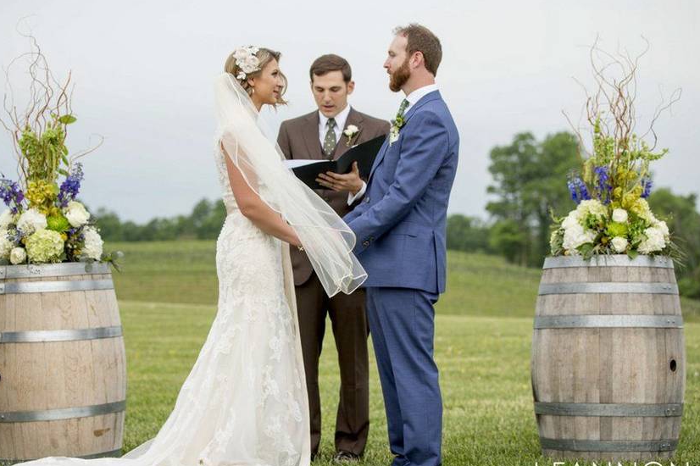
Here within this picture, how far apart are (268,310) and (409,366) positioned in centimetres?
106

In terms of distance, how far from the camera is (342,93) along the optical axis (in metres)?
7.42

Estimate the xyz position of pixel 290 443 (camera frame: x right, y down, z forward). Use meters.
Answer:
(-0.39, 1.39, 6.12)

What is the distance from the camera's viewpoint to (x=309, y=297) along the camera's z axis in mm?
7288

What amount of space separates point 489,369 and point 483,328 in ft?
28.5

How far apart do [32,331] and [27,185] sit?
1.10 meters

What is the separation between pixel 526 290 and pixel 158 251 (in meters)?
23.6

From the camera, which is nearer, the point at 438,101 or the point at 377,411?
the point at 438,101

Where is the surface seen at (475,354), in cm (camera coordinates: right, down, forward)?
(216, 209, 1607)

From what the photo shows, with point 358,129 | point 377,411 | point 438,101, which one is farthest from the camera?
point 377,411

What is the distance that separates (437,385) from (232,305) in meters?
1.47

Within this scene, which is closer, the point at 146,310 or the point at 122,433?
the point at 122,433

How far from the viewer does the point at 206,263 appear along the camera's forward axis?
52.5 metres

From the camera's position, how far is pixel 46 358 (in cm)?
622

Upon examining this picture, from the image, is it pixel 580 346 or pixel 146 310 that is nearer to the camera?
pixel 580 346

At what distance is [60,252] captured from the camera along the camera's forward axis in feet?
21.1

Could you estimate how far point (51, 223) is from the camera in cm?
652

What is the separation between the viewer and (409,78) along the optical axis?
5956 mm

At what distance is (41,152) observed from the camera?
6.65m

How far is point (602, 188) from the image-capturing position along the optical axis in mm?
6914

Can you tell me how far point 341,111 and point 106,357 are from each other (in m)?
2.68

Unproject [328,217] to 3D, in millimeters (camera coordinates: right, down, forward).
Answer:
(-142, -103, 6105)

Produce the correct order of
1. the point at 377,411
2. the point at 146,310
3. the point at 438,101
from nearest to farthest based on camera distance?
the point at 438,101
the point at 377,411
the point at 146,310
